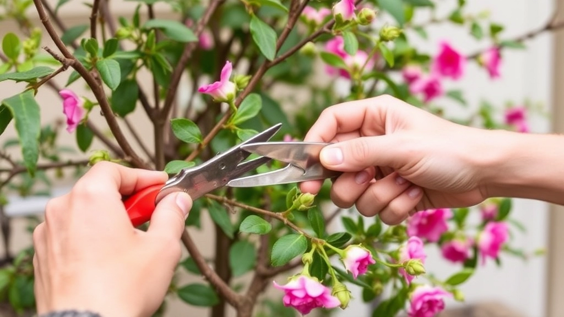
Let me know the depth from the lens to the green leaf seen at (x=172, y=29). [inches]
33
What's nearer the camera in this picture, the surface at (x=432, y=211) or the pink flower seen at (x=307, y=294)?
pink flower seen at (x=307, y=294)
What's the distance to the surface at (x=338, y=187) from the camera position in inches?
32
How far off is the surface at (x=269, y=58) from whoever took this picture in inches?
30
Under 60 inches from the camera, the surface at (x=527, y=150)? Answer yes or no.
Yes.
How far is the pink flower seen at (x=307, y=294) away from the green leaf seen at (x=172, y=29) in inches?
11
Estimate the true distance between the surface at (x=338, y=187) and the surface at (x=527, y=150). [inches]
7
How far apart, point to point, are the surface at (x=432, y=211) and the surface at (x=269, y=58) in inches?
10
